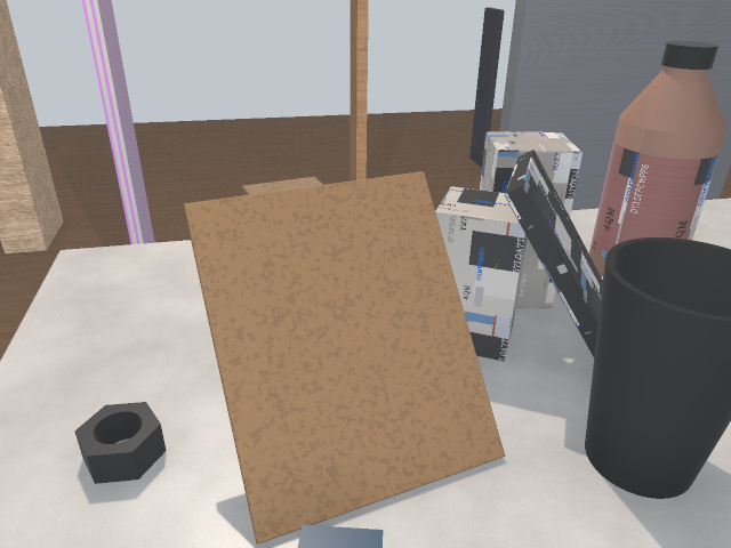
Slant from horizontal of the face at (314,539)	0 degrees
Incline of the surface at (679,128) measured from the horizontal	60 degrees
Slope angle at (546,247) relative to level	89 degrees
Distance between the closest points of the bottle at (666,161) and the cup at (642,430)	5.4 inches
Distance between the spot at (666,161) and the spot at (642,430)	8.1 inches
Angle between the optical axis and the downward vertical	61 degrees
